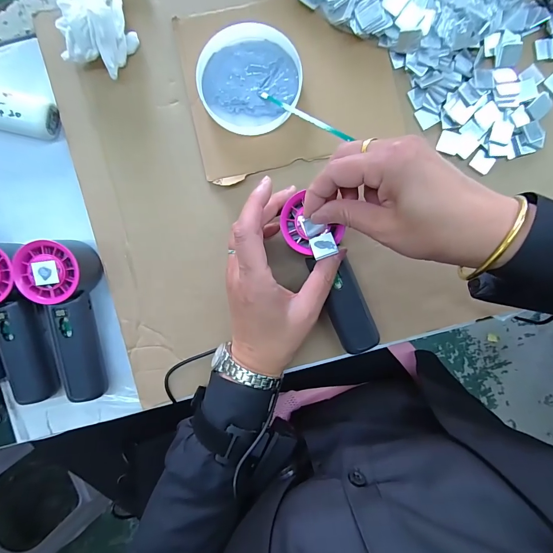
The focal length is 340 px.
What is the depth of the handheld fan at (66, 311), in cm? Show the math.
Opposite edges: (67, 240), (73, 402)
True size ≈ 15.5 cm
Size in pixels = √((73 - 67)² + (402 - 240)²) = 162 px
Distance from the camera = focal length × true size / size in pixels = 340 × 15.5 / 162 = 32.5 cm
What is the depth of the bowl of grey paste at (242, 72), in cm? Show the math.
Opposite edges: (249, 22), (249, 135)
True size ≈ 11.3 cm
Size in pixels = 135 - 22 = 113 px
Distance from the camera = focal length × true size / size in pixels = 340 × 11.3 / 113 = 34.0 cm
